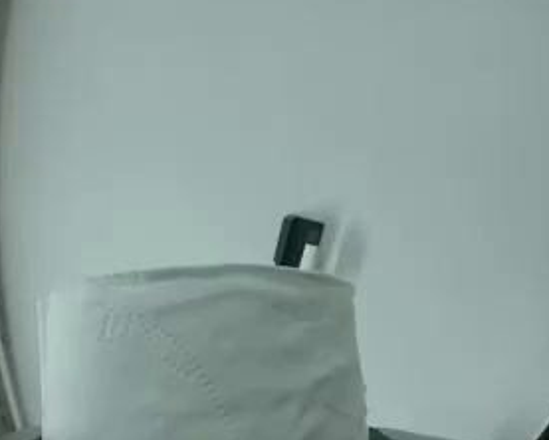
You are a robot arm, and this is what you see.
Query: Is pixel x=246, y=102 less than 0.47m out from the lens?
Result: no
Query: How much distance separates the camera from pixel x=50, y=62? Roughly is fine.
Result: about 83cm
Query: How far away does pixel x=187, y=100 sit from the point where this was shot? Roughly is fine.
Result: about 71cm
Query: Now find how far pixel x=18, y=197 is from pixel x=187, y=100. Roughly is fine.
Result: about 88cm
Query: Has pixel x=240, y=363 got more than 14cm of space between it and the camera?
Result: no
